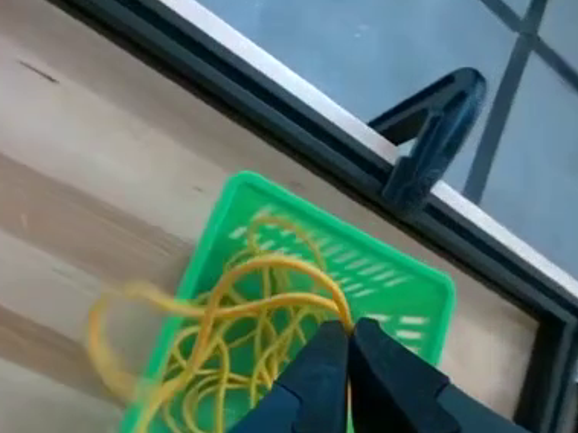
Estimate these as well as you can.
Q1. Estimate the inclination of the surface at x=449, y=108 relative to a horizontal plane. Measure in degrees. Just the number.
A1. 87

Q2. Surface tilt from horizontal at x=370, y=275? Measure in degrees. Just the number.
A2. 78

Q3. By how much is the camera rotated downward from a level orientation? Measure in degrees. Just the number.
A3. 64

